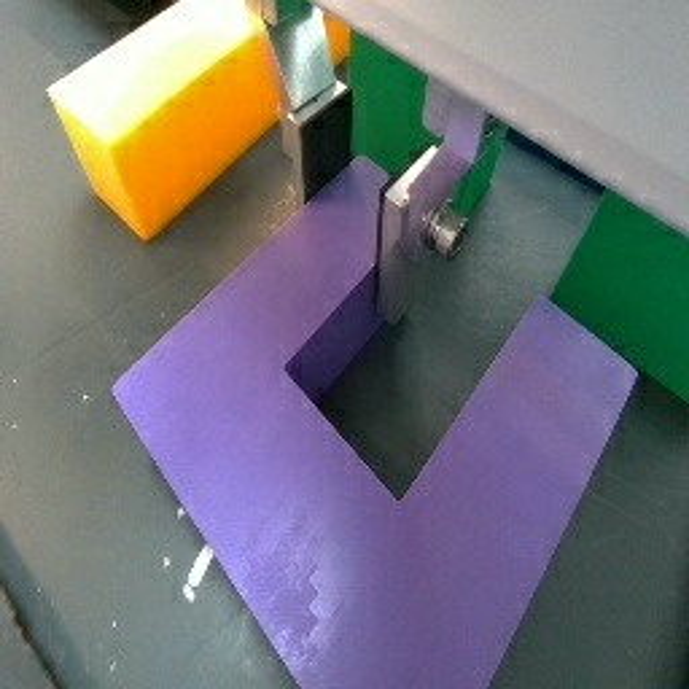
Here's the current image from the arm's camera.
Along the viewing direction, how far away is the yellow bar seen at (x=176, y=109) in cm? approximately 15.5 cm
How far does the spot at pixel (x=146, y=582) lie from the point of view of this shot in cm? approximately 11.8 cm
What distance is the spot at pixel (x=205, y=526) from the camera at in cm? approximately 10.3 cm
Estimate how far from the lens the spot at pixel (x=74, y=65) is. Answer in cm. approximately 22.1 cm
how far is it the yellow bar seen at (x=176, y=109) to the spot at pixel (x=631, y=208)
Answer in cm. approximately 15.5 cm
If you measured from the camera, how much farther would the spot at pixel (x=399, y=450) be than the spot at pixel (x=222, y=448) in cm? approximately 2.4 cm
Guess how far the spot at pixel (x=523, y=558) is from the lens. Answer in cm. approximately 9.7 cm
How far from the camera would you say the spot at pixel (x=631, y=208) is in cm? approximately 12.5 cm
